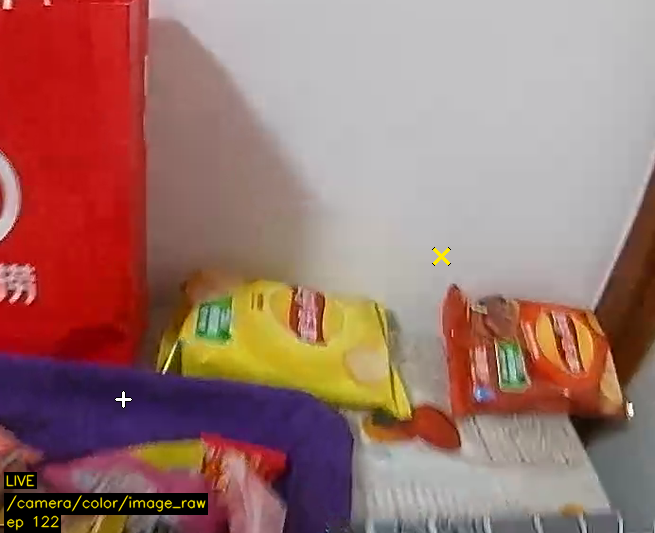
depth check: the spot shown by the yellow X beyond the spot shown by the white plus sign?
yes

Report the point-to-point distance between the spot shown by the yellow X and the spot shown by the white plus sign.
Approximately 30.6 centimeters.

